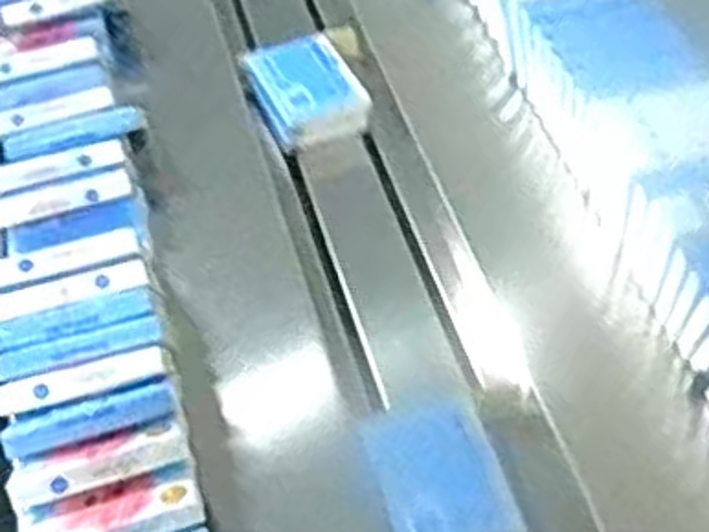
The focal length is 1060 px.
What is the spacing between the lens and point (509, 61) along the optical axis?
1.088m

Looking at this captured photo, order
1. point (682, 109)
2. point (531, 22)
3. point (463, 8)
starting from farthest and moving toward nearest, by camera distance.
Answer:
point (463, 8)
point (531, 22)
point (682, 109)

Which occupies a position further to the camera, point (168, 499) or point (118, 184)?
point (118, 184)

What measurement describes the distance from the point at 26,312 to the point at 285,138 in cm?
34.4

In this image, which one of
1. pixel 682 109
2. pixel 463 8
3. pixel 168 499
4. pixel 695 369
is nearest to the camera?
pixel 168 499

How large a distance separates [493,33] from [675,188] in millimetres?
362

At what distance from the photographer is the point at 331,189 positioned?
3.561ft

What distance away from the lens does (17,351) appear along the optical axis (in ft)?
2.523

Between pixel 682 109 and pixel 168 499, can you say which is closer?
pixel 168 499

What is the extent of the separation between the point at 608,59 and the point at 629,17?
0.075 metres

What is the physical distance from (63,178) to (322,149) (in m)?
0.264

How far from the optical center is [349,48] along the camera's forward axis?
112.3 centimetres

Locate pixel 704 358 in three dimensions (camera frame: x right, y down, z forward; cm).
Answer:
(25.8, 6.8, 77.1)

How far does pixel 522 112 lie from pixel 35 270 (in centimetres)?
51.7

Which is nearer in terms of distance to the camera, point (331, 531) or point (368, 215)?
point (331, 531)

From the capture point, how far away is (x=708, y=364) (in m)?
0.769

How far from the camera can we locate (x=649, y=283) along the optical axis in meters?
0.855

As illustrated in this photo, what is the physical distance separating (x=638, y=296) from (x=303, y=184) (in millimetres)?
364

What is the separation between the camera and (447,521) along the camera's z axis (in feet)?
2.407

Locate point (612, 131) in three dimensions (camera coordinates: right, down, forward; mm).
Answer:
(220, -115, 904)

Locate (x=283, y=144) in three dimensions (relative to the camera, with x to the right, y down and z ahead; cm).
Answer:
(-6.9, -11.9, 105.0)

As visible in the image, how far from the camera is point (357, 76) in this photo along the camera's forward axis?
1103mm

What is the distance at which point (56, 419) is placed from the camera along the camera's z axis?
0.730 metres
